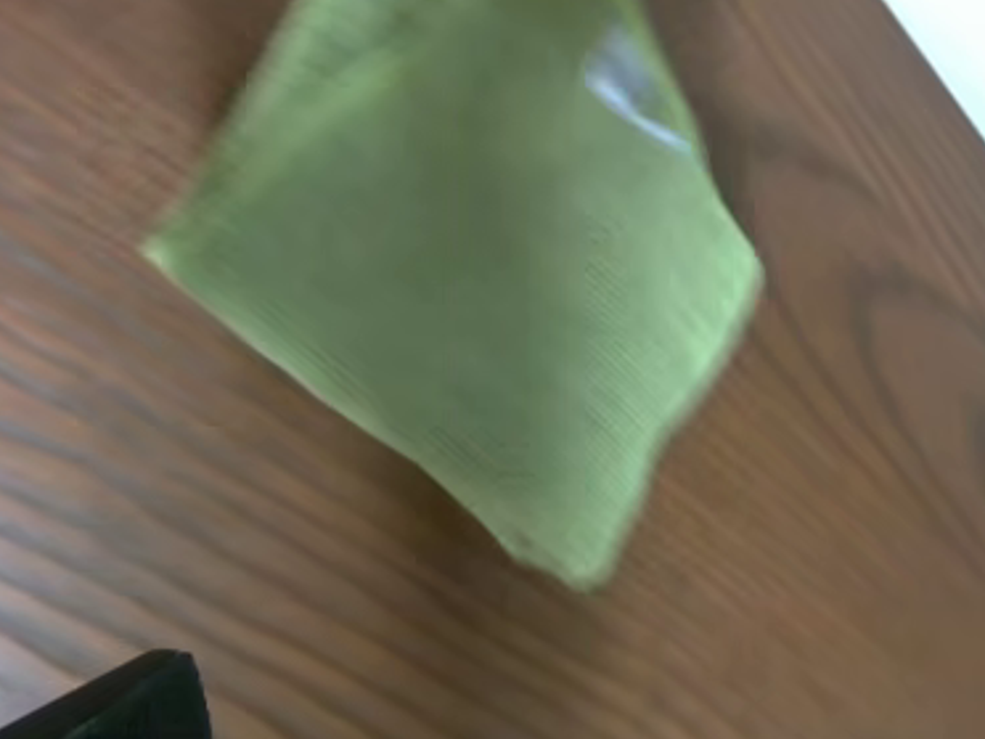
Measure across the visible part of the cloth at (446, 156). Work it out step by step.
Real size ≈ 18.1 cm
Edges: (280, 23), (716, 373)
Size in pixels = √((716 - 280)² + (373 - 23)²) = 559 px
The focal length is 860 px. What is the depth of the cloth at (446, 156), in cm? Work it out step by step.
Distance = focal length × real size / size in pixels = 860 × 18.1 / 559 = 27.8 cm
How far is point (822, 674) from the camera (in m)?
0.365
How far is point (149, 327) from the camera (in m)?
0.222
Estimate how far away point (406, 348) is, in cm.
25.7
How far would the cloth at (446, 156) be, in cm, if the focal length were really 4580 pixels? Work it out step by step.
Distance = focal length × real size / size in pixels = 4580 × 18.1 / 559 = 148.3 cm
